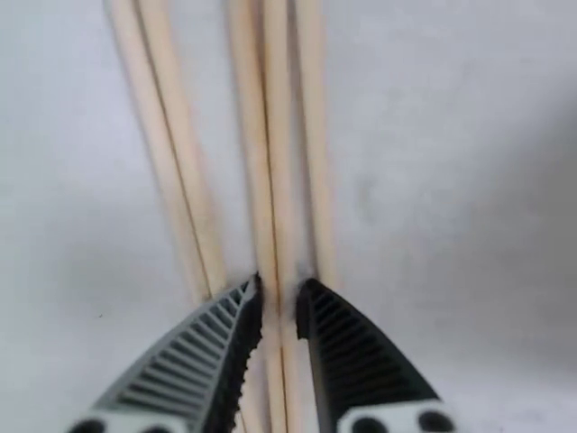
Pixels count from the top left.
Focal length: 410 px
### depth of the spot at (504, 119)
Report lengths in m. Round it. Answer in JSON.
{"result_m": 0.10}

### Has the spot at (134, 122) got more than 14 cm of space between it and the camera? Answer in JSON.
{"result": false}

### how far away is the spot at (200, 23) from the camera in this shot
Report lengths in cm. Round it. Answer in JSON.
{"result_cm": 10}

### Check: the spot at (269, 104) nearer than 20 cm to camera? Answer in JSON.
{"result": true}

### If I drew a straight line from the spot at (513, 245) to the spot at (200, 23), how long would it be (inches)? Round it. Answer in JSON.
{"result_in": 4}

